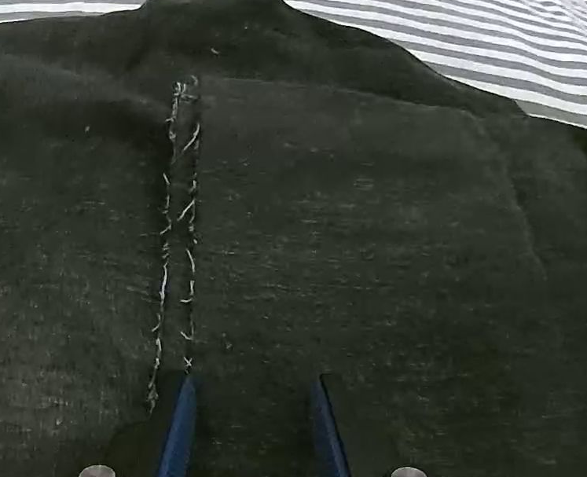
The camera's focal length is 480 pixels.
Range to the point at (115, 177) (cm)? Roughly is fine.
Roughly 14 cm from the viewpoint.

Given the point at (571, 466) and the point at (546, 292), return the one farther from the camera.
The point at (546, 292) is the farther one.

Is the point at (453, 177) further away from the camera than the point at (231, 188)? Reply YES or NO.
YES

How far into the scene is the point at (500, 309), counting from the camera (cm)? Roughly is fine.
That's 15 cm.

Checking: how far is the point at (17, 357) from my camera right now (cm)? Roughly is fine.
Roughly 11 cm from the viewpoint.

